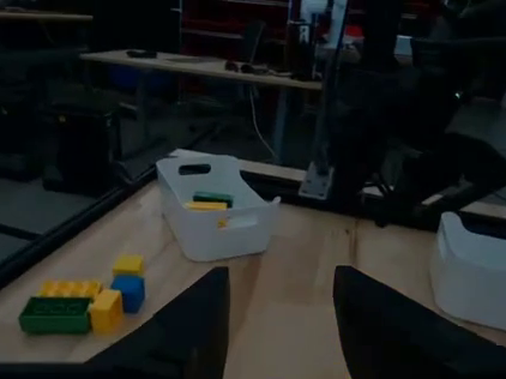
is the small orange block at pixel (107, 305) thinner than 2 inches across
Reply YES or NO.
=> YES
